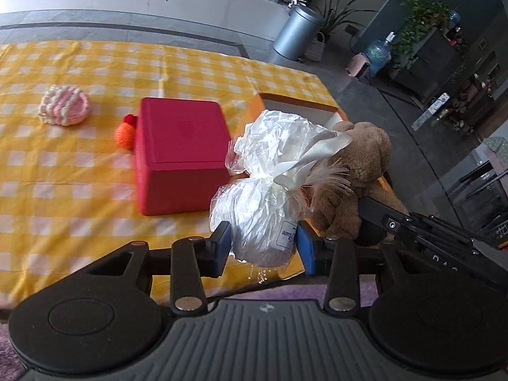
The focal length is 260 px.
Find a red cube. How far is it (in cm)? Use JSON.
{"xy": [182, 139], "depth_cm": 30.5}
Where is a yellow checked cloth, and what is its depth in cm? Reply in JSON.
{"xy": [59, 191], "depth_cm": 28.9}
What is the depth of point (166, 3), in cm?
139.2
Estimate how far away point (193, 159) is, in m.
0.296
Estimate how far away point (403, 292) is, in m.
0.059
